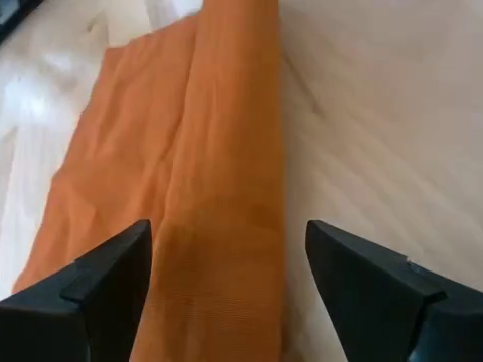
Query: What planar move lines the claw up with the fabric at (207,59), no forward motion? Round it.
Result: Correction is 0.01 meters left and 0.06 meters up.
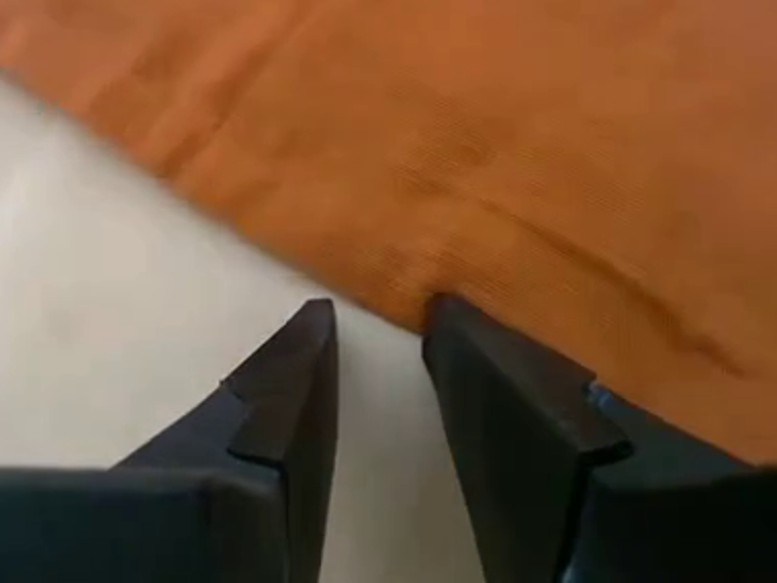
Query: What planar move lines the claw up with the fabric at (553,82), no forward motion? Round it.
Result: Correction is 0.03 meters right and 0.04 meters up.
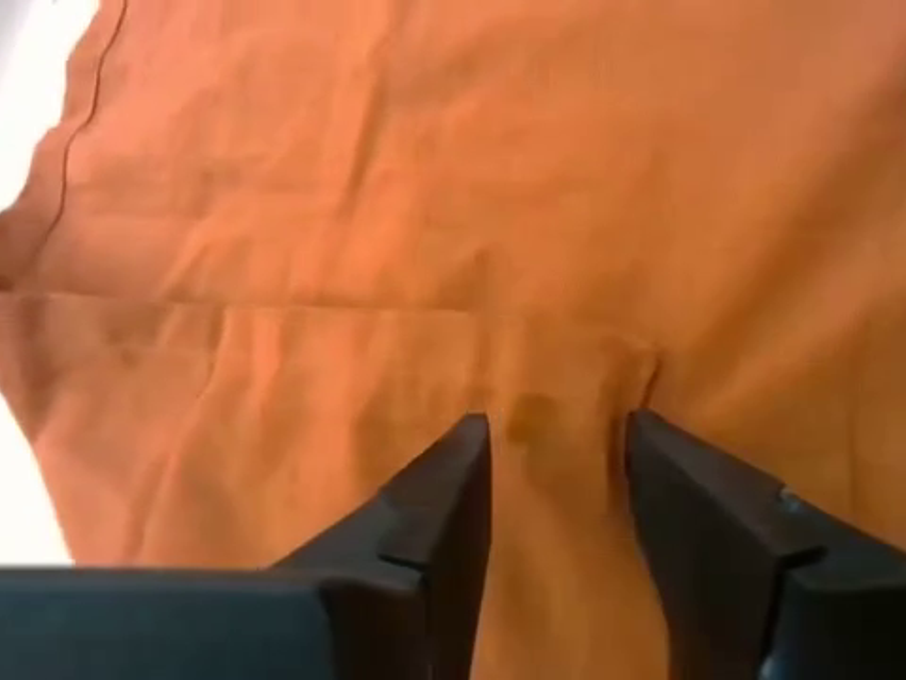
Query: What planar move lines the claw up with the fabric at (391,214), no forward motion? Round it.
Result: Correction is 0.04 meters left and 0.04 meters up.
